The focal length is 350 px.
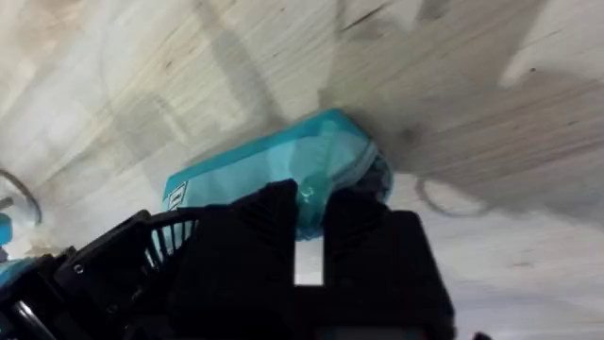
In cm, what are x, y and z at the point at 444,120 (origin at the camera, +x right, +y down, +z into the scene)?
(9.2, -3.0, 23.0)

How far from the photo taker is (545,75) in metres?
0.195

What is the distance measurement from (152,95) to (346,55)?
192 mm

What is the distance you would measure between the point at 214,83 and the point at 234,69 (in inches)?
1.00

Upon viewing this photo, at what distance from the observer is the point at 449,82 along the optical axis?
0.711 ft

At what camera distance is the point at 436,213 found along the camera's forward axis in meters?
0.268

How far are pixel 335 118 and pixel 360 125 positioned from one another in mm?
31

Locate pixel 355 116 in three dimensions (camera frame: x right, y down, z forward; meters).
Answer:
(0.036, -0.035, 0.253)

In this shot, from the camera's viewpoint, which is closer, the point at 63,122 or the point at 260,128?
the point at 260,128

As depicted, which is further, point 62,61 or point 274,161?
point 62,61

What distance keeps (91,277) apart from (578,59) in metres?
0.294

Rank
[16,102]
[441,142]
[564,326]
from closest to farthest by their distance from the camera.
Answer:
[441,142], [564,326], [16,102]

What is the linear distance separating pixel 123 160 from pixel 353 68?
28.9 cm

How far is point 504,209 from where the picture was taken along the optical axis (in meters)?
0.245

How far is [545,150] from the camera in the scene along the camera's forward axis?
215 millimetres

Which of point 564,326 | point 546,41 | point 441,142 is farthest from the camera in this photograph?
point 564,326

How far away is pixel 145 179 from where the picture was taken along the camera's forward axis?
15.33 inches

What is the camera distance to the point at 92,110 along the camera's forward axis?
36.4 cm

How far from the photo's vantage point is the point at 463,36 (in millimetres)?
201

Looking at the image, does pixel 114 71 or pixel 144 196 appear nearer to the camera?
pixel 114 71

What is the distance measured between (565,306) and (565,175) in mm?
118

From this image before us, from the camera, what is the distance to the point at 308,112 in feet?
0.876

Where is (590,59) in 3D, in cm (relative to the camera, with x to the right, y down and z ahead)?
(15.2, -5.6, 18.4)
